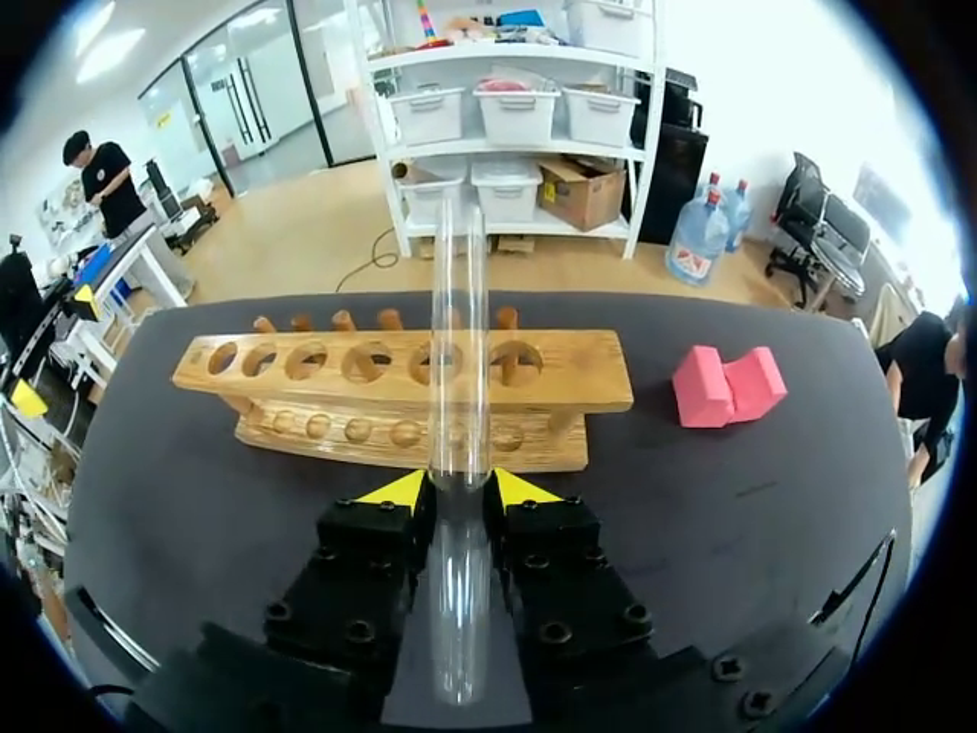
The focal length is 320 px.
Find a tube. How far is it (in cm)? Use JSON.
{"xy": [460, 458], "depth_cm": 10.0}
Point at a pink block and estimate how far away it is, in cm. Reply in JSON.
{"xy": [704, 396], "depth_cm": 16.0}
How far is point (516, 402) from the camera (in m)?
0.11
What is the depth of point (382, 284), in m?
1.51
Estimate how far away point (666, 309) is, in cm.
24.8
